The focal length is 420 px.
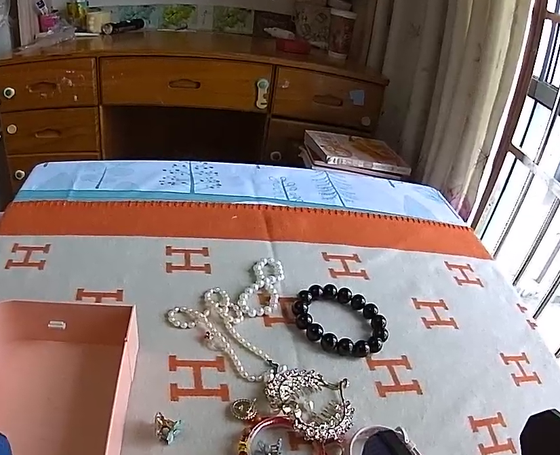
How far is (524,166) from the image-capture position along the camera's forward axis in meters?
0.95

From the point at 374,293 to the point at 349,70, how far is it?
0.94 meters

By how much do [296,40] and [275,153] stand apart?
1.354 ft

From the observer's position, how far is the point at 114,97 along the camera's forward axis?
1.11 metres

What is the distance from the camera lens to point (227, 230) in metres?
0.48

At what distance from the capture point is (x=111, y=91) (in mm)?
1100

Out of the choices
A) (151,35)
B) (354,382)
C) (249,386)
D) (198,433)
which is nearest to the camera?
(198,433)

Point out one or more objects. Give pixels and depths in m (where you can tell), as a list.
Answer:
- rhinestone hair comb (310, 403): 0.301 m
- pearl necklace (238, 319)
- wooden desk (184, 88): 1.135 m
- small flower ring (167, 427)
- empty pink box (35, 420): 0.236 m
- black bead bracelet (340, 322)

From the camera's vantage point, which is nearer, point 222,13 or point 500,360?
point 500,360

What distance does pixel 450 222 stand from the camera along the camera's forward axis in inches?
24.36

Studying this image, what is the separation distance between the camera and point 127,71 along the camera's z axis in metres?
1.08

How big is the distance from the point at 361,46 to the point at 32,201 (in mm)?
1253

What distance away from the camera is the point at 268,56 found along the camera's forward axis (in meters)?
1.13

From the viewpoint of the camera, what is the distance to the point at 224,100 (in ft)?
3.84

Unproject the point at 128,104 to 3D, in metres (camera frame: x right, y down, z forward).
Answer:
(-0.418, -0.377, 1.133)

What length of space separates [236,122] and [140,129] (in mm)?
339

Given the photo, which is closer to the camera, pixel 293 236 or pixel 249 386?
pixel 249 386

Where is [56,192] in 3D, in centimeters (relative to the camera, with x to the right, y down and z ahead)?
(-28.9, -5.6, 49.7)
